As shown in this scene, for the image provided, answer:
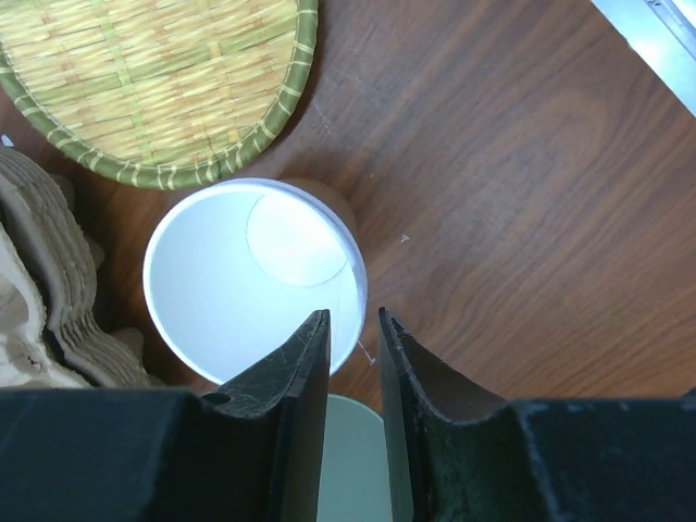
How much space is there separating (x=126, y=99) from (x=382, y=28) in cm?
14.6

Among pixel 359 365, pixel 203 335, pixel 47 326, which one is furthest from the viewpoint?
pixel 359 365

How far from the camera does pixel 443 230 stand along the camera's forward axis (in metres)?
0.257

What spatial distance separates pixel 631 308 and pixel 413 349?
0.219 metres

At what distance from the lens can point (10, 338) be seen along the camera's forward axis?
223 mm

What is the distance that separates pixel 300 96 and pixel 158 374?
219 mm

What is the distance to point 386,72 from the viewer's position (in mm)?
230

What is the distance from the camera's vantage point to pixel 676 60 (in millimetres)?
216

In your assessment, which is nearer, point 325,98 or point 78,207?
point 325,98

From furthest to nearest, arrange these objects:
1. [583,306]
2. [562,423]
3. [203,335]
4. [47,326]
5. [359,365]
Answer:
[359,365], [583,306], [47,326], [203,335], [562,423]

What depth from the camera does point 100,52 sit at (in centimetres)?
22.9

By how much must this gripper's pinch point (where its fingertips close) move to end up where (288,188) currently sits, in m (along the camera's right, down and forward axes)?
(-0.024, -0.047, 0.010)

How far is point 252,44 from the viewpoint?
8.61 inches

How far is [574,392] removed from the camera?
0.287 m

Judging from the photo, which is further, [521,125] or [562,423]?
[521,125]

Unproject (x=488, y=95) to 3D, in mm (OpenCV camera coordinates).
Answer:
(71, -93, 229)

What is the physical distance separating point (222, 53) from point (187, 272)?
0.124 meters

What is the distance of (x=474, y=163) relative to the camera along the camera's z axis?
242 mm

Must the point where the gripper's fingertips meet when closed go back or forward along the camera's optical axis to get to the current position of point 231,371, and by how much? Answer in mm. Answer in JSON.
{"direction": "forward", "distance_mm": 31}

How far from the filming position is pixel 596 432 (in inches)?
1.27

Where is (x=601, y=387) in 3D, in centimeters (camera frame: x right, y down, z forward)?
(16.4, 8.0, 28.4)

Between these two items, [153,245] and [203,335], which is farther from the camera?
[203,335]

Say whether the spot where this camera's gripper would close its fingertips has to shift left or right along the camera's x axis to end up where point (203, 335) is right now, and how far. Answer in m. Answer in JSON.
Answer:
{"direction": "left", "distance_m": 0.063}

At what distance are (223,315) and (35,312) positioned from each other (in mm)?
102

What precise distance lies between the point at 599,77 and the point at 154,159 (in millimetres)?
245

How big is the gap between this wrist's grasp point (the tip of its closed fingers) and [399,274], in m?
0.124

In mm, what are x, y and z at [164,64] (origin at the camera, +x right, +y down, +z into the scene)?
(-104, -110, 230)
